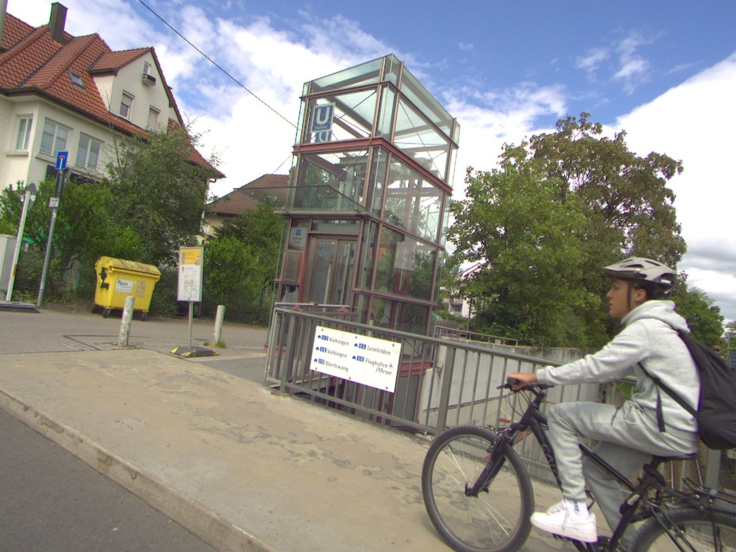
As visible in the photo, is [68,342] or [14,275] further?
[14,275]

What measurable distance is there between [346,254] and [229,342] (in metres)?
3.46

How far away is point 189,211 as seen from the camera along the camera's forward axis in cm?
1451

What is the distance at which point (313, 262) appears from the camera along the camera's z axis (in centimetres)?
798

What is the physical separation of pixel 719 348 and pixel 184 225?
15902 mm

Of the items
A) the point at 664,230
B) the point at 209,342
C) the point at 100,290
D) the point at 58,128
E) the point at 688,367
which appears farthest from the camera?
the point at 664,230

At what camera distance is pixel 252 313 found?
54.4ft

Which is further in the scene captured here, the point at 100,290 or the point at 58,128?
the point at 58,128

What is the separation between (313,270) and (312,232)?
0.63m

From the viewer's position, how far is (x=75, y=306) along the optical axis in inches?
451

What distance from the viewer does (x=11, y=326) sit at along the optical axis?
797 cm

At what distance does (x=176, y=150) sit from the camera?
45.5 feet

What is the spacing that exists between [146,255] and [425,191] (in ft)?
30.3

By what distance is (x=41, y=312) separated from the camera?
10487 millimetres

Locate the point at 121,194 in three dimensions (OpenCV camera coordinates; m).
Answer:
(-7.80, -2.47, 14.57)

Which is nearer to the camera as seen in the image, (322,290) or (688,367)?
(688,367)

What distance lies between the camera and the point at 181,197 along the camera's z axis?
46.8 ft

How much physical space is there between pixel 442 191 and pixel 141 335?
6.77 metres

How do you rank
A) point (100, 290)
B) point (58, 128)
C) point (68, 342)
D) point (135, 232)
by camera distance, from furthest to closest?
point (58, 128) > point (135, 232) > point (100, 290) > point (68, 342)

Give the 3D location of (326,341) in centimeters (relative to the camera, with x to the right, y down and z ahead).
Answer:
(-48, 73, 523)

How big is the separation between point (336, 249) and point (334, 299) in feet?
6.23

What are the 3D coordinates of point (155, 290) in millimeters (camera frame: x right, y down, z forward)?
(-5620, 367, 12105)

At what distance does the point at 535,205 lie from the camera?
1619 cm
